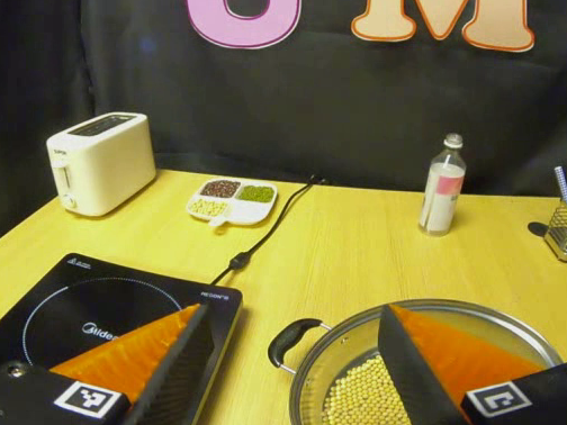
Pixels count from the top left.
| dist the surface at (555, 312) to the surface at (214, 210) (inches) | 22.9 |
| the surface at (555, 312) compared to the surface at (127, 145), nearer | surface at (555, 312) |
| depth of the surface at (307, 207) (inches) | 26.3 |
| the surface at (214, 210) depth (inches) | 24.8 |
